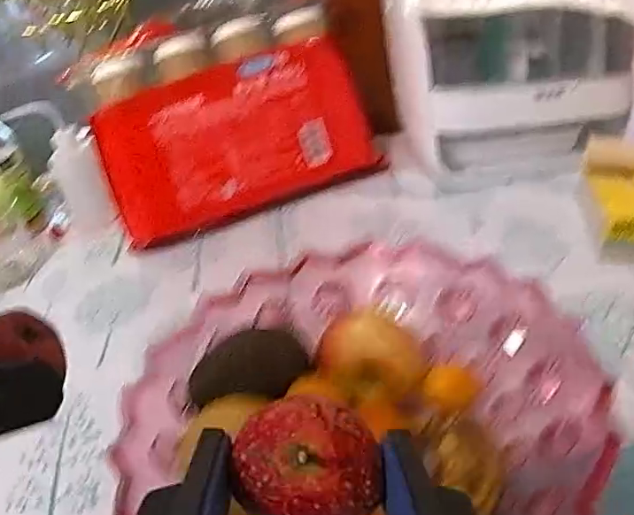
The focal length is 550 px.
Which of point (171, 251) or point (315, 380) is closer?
point (315, 380)

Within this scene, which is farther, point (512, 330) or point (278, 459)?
point (512, 330)

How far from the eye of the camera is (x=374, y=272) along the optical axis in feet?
1.245

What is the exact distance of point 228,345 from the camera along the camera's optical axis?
1.033 feet

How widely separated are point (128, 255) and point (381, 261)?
313 millimetres

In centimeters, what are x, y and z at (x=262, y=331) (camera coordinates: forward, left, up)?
(31.8, 3.2, -4.4)

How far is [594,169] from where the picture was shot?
0.441 meters

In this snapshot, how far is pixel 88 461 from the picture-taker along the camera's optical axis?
13.65 inches

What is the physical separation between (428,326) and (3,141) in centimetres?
57.5

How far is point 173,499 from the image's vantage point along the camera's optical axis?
0.291ft

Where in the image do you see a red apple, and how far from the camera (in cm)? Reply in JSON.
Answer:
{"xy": [308, 468], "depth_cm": 9.9}

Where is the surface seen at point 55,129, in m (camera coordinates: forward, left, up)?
(0.643, 0.343, 0.175)

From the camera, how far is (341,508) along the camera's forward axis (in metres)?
0.098

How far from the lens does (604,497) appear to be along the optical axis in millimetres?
261

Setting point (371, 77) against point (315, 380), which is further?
point (371, 77)

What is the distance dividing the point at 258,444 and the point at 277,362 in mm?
205

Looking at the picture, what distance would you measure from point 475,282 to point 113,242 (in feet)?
1.387

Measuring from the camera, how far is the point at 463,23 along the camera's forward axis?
1.480 ft
